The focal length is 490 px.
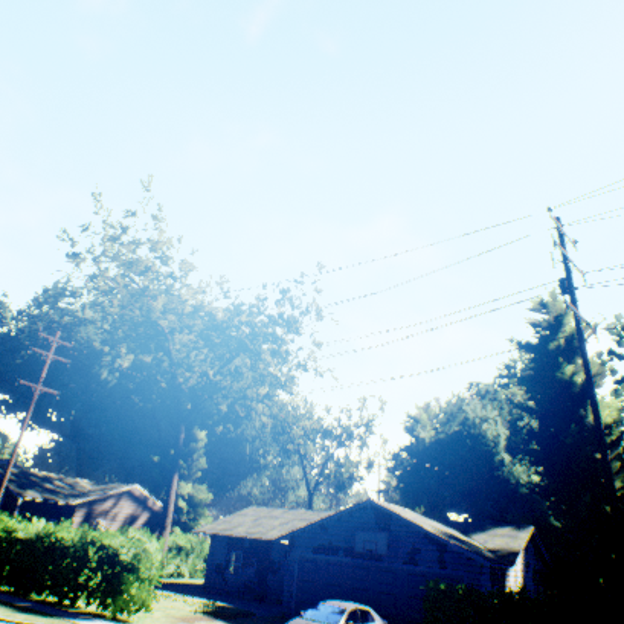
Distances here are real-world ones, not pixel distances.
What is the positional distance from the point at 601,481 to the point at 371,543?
20.9 m

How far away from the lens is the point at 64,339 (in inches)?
2641

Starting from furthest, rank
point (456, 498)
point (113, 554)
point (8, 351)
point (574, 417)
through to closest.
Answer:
point (8, 351), point (456, 498), point (574, 417), point (113, 554)

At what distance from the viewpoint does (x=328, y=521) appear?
27.1m

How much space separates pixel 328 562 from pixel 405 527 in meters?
4.57

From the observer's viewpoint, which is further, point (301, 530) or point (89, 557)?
point (301, 530)

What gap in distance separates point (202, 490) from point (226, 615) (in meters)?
42.7

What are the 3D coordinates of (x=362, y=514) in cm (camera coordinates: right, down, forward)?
(253, 1040, 2629)

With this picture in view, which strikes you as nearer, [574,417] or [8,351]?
[574,417]

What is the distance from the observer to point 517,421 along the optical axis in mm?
59203

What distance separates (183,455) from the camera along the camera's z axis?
214 ft

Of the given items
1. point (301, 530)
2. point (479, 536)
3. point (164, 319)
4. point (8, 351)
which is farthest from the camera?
point (8, 351)

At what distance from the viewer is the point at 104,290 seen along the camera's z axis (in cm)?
4278

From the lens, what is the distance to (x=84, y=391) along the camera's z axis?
6365cm

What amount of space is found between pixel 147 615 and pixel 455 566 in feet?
45.1

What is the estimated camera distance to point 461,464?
5360 centimetres

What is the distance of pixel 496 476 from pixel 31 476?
4614cm

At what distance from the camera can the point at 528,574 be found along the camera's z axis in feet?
101

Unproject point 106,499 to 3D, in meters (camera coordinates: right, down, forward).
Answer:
(-18.02, 16.23, 43.39)

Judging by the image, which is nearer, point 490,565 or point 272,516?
point 490,565

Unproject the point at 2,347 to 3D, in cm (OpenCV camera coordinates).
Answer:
(-4970, 555, 7718)

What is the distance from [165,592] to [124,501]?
16182 millimetres

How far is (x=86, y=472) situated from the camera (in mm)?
73876
